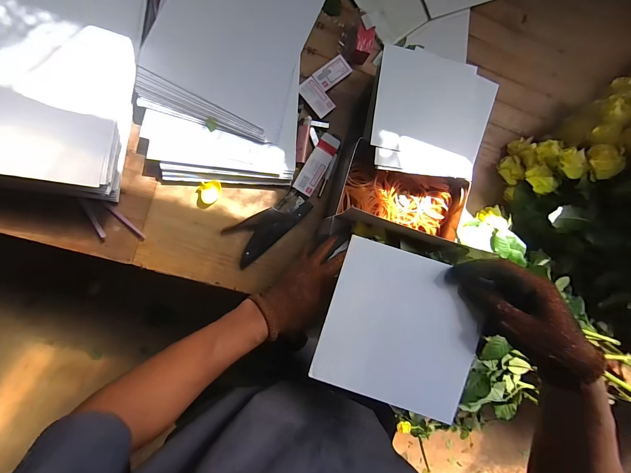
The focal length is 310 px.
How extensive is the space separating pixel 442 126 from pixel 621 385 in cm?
47.0

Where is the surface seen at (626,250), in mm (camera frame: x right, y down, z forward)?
(553, 26, 543)

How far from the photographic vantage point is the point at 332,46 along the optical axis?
56.4cm

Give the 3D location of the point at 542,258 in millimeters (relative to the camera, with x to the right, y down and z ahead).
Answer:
(423, 40, 570)

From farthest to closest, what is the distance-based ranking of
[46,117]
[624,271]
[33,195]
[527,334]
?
[624,271], [33,195], [46,117], [527,334]

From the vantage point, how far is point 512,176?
0.580 metres

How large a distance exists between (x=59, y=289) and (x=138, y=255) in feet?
3.150

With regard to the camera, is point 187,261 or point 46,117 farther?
point 187,261

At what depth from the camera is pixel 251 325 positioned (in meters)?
0.355

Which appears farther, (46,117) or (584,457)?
(46,117)

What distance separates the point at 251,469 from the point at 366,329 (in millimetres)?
164

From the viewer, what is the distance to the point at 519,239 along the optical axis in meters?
0.545

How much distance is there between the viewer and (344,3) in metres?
0.559

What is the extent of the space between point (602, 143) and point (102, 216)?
0.804 metres

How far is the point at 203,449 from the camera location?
0.287 metres

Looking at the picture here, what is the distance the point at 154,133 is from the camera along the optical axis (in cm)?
47.4

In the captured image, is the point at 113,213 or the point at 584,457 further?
the point at 113,213

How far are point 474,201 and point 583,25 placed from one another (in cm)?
53.2

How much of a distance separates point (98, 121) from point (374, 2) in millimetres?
511

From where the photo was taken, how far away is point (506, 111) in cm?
63.1

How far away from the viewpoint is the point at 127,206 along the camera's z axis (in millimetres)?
503

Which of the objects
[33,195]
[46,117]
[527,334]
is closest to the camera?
[527,334]

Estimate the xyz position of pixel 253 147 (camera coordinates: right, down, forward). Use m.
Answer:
(-0.103, -0.149, 0.512)
